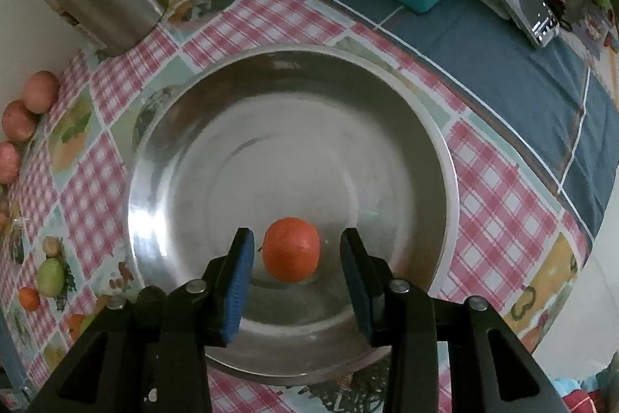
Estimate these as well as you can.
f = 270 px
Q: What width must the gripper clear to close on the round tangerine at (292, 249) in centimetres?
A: 3.4 centimetres
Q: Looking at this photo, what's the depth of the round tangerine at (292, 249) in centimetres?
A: 14.2 centimetres
